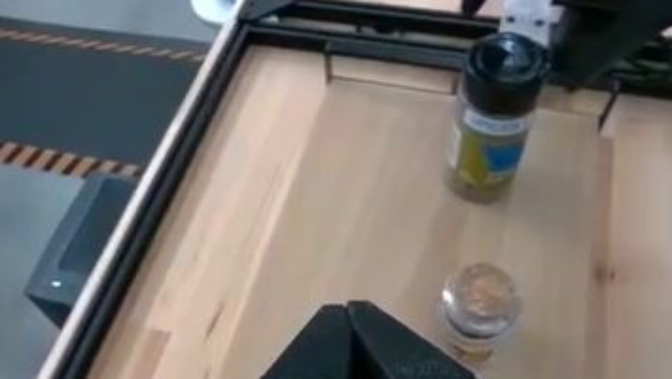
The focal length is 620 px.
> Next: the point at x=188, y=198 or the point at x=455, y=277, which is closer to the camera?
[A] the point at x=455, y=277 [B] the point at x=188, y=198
[A]
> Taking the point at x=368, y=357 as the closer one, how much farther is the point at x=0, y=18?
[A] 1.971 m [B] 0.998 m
[A]
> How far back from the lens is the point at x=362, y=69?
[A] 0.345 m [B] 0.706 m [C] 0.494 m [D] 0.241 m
[B]
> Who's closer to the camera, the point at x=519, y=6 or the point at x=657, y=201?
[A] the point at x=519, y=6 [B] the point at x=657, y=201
[B]
